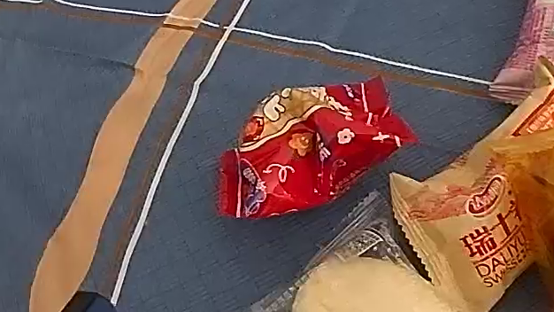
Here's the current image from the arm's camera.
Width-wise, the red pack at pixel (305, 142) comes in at 5 centimetres.
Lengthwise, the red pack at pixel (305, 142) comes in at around 8 centimetres.
